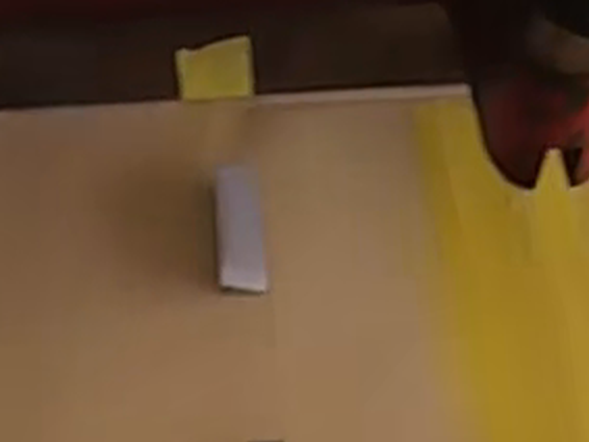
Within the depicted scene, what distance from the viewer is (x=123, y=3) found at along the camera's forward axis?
34.1 cm

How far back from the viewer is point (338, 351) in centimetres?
31.6

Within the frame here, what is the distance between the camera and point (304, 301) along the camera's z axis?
325mm

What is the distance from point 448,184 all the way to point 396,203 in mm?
17

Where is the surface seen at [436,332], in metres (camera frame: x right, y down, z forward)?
(0.036, 0.028, 0.321)

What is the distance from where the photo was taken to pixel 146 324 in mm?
320

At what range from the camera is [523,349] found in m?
0.320

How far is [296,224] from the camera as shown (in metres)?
0.343

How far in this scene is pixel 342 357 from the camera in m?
0.315

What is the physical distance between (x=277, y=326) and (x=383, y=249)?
3.9 centimetres

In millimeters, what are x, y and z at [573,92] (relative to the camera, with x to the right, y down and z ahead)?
(60, -28, 273)

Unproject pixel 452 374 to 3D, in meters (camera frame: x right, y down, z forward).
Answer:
(0.039, 0.038, 0.314)

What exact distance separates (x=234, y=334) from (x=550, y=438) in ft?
0.268

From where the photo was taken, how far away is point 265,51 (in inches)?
14.00

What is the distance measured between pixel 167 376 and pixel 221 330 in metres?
0.019

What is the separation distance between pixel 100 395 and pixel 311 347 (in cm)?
5.4

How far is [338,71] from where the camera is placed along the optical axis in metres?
0.358
